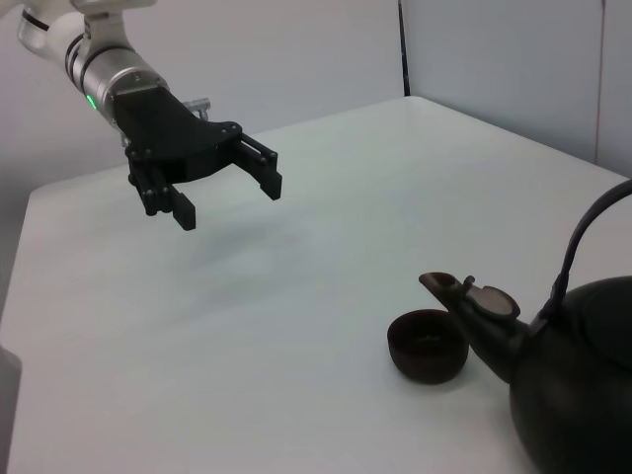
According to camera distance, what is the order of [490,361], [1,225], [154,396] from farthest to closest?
[1,225] > [154,396] > [490,361]

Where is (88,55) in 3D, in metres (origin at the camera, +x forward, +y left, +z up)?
(0.496, 0.193, 0.150)

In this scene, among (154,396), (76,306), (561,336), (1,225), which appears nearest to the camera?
(561,336)

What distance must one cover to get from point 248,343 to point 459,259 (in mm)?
195

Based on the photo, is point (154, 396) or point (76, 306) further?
point (76, 306)

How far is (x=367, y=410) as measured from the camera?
1.220ft

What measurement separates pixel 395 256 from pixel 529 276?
0.377 feet

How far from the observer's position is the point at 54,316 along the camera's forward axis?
0.521 meters

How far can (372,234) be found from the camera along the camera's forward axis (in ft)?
1.885

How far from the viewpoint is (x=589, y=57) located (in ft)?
2.026

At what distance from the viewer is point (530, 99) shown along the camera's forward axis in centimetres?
72.0

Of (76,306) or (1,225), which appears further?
(1,225)

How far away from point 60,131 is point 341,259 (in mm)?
487

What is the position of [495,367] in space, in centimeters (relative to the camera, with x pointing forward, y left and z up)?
(33.8, -9.7, -7.3)

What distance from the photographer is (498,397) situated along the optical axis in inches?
14.46

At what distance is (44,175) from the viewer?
82.6 cm

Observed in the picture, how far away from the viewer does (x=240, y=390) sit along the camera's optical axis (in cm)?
40.3

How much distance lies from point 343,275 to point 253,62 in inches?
18.35

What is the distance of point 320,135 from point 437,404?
0.561 metres

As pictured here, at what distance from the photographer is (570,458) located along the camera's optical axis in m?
0.267

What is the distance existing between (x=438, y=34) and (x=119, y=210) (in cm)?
49.8

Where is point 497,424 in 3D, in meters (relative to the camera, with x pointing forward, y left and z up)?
(0.349, -0.101, -0.108)

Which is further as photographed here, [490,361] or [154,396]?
[154,396]
